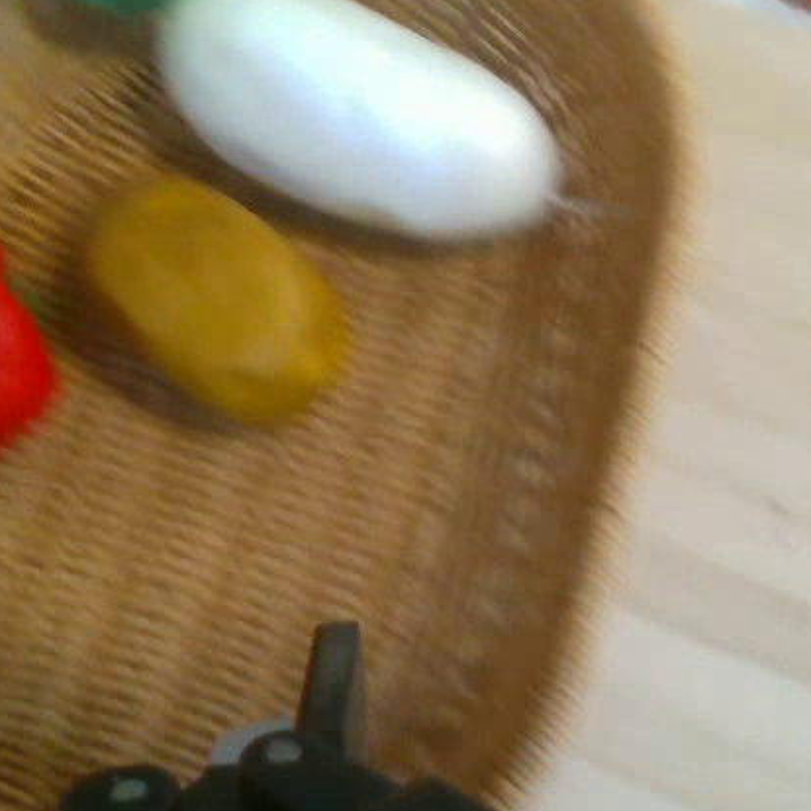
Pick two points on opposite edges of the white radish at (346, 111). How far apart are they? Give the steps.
Actual size ≈ 12.6 cm
Edge pixels: (162, 19), (544, 210)
Size in pixels = √((544 − 162)² + (210 − 19)²) = 427 px
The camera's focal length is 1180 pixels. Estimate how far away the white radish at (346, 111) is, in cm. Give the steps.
Depth = focal length × actual size / size in pixels = 1180 × 12.6 / 427 = 34.8 cm
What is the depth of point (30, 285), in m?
0.379
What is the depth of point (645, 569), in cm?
36.8
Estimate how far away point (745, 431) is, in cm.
37.8
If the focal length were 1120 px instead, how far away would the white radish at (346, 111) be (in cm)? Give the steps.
Depth = focal length × actual size / size in pixels = 1120 × 12.6 / 427 = 33.0 cm
